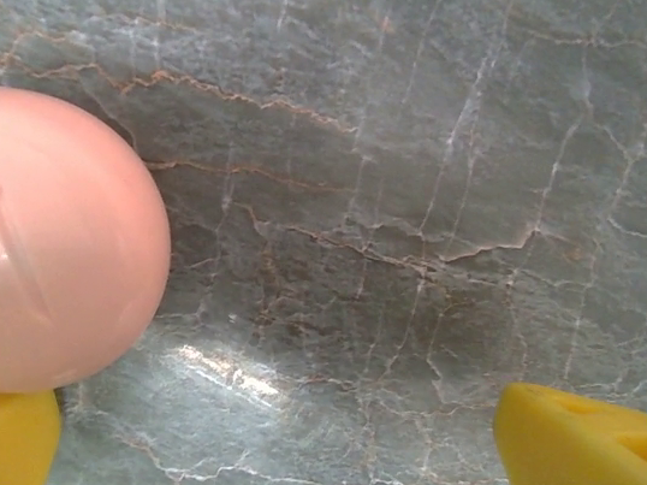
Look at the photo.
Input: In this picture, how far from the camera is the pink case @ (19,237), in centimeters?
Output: Its depth is about 7.1 cm.
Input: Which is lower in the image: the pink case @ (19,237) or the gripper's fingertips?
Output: The gripper's fingertips are lower in the image.
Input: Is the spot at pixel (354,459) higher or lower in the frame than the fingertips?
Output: In the frame, the spot at pixel (354,459) appears lower than the fingertips.
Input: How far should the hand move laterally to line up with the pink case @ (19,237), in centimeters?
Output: Probably 3.9 cm left.
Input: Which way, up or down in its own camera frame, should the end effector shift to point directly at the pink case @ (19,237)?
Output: Up from the camera's view.
